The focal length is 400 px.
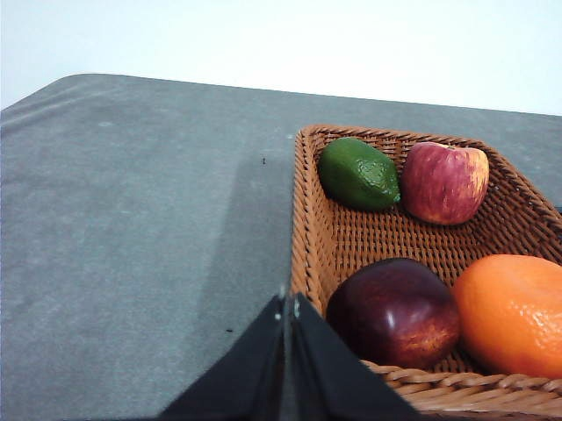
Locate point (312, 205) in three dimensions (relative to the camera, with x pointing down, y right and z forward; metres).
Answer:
(-0.003, 0.014, 0.274)

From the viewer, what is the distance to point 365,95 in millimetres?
710

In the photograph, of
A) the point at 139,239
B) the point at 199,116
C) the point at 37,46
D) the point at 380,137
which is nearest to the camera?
the point at 139,239

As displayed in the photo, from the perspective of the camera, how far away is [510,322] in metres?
0.203

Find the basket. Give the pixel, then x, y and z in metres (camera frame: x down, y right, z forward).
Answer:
[310,206], at (-0.002, 0.012, 0.270)

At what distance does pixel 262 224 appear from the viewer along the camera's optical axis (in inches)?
14.20

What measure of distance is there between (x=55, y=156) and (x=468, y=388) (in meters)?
0.443

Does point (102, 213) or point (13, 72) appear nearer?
point (102, 213)

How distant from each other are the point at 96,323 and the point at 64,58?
60.3cm

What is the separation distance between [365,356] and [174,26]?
0.631 metres

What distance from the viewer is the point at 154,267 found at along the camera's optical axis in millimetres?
302

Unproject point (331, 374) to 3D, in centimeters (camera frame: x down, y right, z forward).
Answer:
(3.3, 0.8, 8.1)

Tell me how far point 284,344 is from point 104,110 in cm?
54.4

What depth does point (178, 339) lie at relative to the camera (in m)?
0.249

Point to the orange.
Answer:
[510,313]

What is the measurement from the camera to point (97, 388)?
0.715 feet

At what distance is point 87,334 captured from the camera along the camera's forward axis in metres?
0.246

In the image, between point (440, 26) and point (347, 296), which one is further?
point (440, 26)

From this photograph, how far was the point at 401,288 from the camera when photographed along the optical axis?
203 mm
